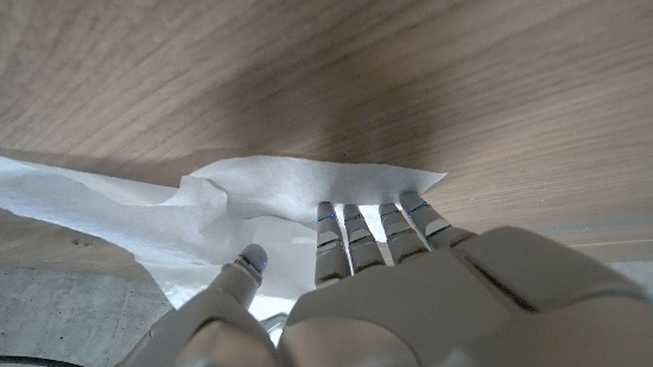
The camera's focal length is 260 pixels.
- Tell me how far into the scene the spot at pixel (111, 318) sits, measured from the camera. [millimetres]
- Roughly 741 mm
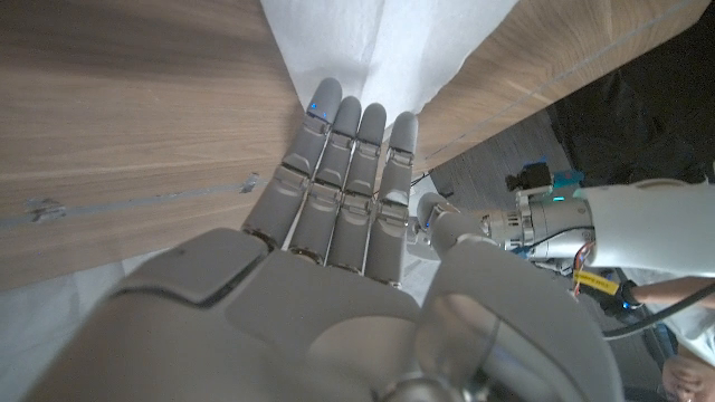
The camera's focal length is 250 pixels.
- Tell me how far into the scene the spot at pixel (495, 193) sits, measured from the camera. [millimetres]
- Roughly 1581 mm
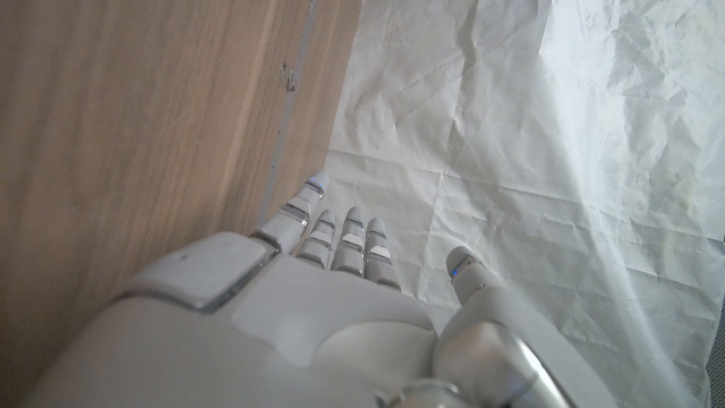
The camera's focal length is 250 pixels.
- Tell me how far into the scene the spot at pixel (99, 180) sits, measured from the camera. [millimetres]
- Roughly 99 mm
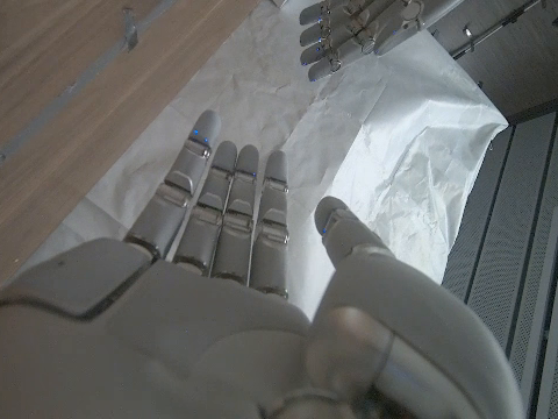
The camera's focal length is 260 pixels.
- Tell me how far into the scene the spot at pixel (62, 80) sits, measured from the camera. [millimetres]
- Roughly 207 mm
